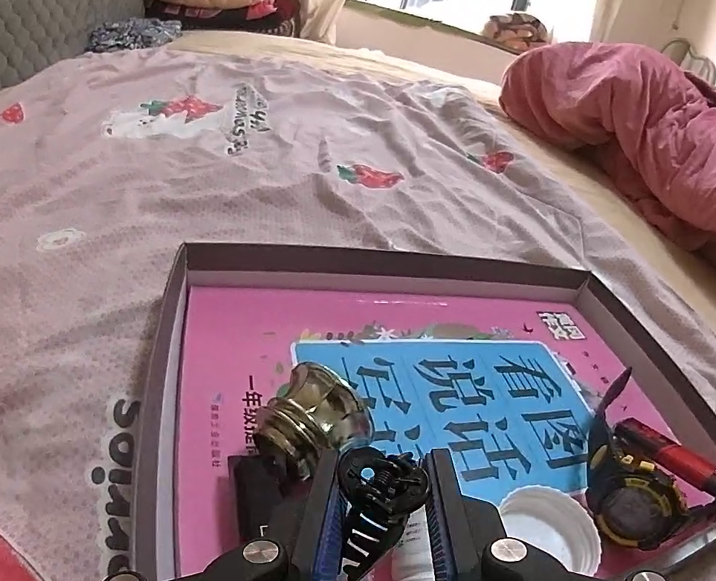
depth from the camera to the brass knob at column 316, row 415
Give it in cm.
around 16.5 centimeters
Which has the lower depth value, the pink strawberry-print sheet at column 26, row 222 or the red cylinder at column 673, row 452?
the red cylinder
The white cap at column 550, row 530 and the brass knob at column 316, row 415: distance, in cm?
around 11.1 centimeters
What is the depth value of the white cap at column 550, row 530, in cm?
around 16.2 centimeters
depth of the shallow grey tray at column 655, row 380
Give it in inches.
around 10.4 inches
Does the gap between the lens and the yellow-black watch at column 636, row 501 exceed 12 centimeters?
yes
